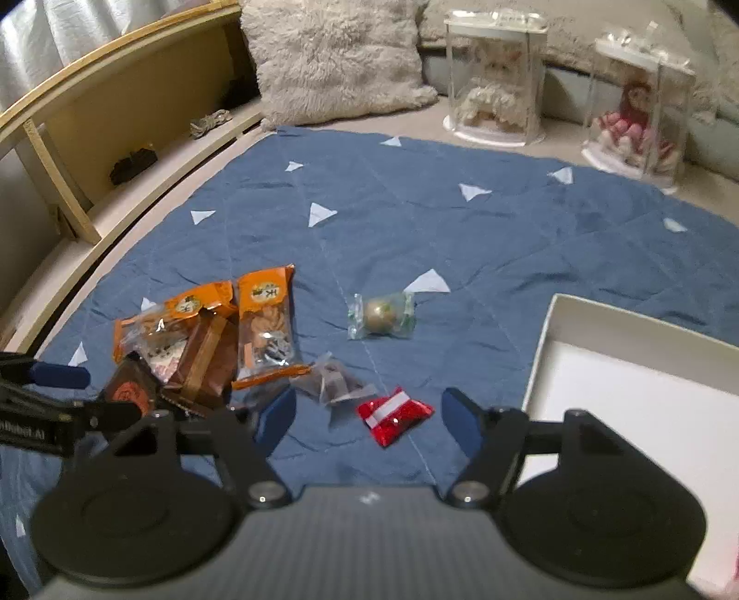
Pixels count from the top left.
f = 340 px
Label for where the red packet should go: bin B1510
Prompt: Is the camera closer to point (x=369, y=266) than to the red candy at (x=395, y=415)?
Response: No

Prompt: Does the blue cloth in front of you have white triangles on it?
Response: Yes, it does.

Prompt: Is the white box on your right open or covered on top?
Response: Open on top.

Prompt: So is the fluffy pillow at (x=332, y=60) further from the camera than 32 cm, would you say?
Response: Yes

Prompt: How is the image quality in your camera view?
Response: The picture is somewhat soft and grainy, but the main objects are easy to make out.

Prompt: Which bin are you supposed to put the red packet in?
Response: Bin B1510.

